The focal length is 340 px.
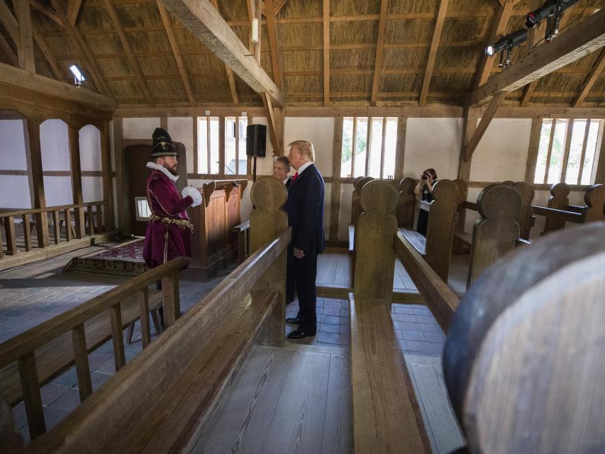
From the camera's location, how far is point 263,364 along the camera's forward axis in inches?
89.8

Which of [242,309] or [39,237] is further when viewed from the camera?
[39,237]

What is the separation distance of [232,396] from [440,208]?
2164mm

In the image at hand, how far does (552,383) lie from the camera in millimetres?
289

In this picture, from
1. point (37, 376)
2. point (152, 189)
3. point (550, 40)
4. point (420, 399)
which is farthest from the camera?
point (550, 40)

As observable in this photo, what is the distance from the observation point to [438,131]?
21.6ft

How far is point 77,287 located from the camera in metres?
4.13

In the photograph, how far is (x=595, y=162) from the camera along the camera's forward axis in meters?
6.48

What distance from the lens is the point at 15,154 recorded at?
8.29 meters

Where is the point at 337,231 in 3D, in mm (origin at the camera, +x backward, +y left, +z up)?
(-6915, -702, -94)

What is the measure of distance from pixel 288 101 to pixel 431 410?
611cm

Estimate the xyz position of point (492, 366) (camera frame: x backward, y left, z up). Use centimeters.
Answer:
(-28, -16, -11)

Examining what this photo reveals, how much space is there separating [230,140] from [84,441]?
7.15 m

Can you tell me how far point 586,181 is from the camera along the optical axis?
654 centimetres

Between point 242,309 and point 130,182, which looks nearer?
point 242,309

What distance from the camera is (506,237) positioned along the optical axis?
1.56m

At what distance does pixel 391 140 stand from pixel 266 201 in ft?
17.0

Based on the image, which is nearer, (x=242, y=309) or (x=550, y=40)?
(x=242, y=309)

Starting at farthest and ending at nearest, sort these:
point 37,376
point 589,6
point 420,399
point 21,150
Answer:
point 21,150
point 589,6
point 420,399
point 37,376

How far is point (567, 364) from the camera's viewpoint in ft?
0.93

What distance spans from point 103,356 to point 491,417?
9.94 feet

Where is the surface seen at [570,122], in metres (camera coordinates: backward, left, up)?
(-6.40, -4.95, 1.94)

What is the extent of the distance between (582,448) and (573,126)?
8053 mm
